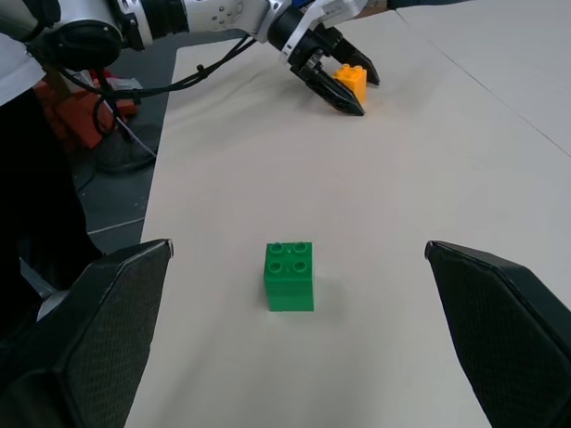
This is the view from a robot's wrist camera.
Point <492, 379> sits 0.073 m from the camera.
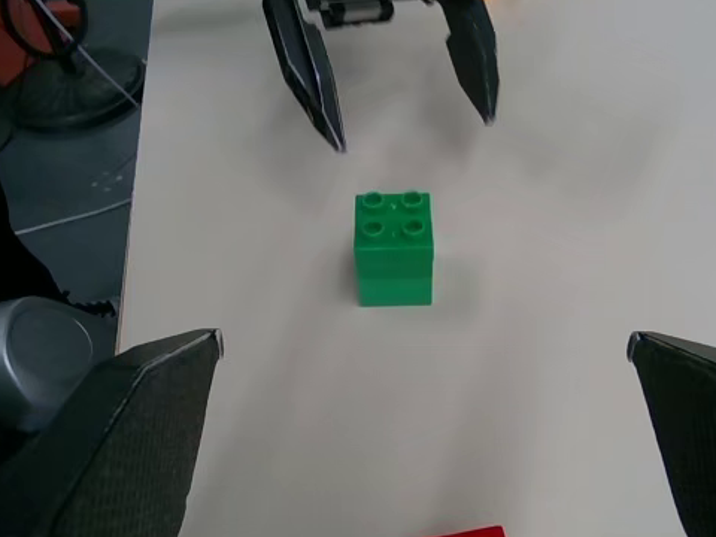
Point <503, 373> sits 0.221 m from the camera.
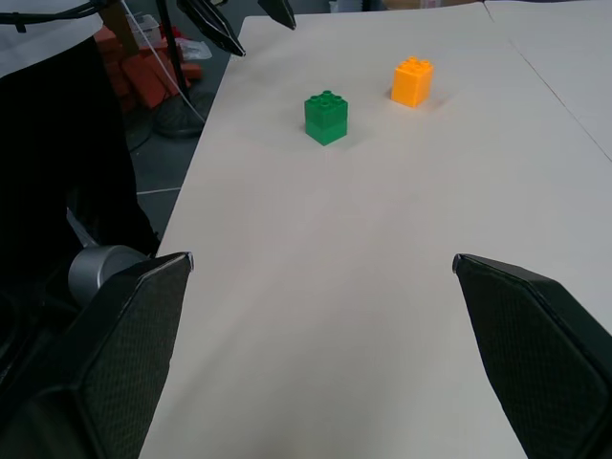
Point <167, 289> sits 0.084 m from the camera.
